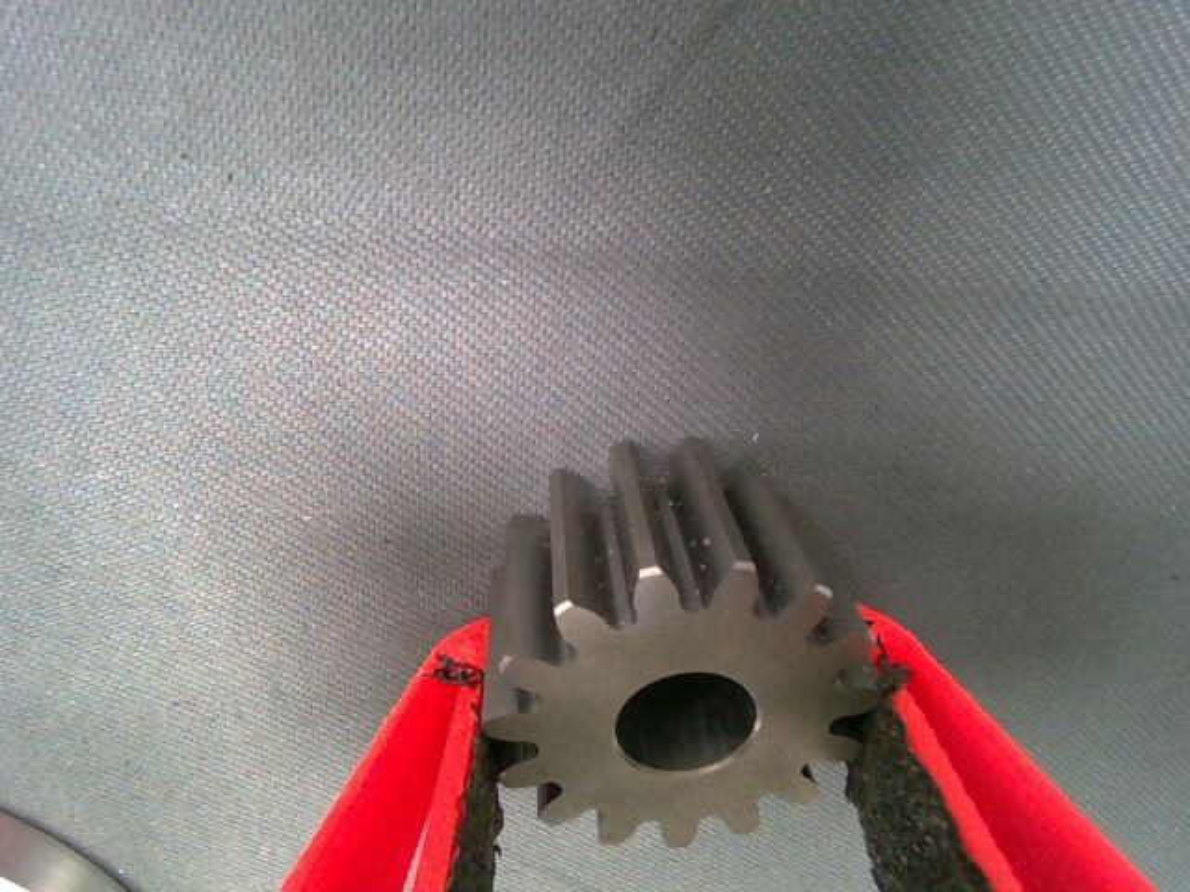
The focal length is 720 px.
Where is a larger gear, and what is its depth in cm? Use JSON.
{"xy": [675, 664], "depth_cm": 7.1}
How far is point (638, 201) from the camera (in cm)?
7.9
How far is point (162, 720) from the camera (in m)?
0.103
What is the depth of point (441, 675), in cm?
7.6
